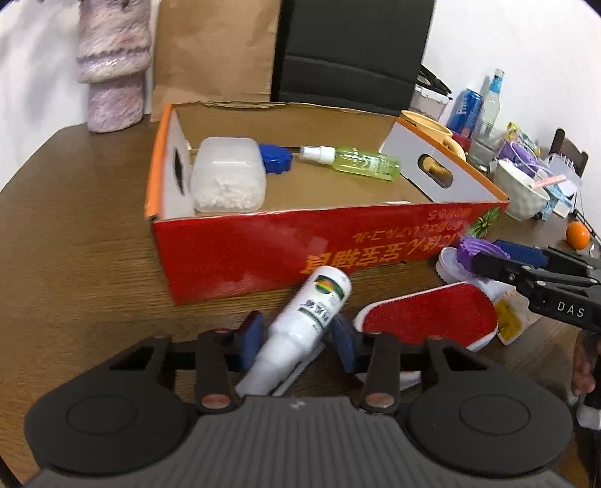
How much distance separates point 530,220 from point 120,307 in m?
0.633

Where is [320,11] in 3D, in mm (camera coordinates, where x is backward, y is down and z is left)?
(-316, -368, -34)

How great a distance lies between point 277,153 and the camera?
1.033 ft

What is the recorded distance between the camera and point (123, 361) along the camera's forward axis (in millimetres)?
75

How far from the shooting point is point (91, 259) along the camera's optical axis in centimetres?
17.9

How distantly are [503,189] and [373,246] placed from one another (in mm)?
355

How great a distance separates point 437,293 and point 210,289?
0.496ft

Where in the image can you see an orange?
[577,235]

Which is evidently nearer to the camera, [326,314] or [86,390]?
[86,390]

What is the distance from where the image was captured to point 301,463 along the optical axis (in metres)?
0.041

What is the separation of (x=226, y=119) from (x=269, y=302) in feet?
0.781

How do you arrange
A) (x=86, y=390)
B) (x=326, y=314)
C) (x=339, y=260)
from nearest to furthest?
1. (x=86, y=390)
2. (x=326, y=314)
3. (x=339, y=260)

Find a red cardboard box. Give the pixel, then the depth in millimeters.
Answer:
(263, 255), 161 millimeters

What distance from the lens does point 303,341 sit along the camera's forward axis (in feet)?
0.443

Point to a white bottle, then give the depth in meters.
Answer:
[308, 323], 0.142 meters

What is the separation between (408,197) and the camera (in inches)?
13.15

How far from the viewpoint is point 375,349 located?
3.54 inches

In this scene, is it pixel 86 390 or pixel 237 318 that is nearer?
pixel 86 390

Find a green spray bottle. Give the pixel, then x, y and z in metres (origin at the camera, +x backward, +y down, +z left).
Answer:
(361, 161), at (-0.328, -0.109, -0.077)

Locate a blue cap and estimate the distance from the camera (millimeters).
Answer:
[276, 158], 308 millimeters

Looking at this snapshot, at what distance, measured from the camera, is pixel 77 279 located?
0.535 feet

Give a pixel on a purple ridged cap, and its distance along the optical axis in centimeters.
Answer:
(475, 250), 20.6 centimeters

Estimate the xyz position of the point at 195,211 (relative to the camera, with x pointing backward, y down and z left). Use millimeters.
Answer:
(-233, -34, 91)
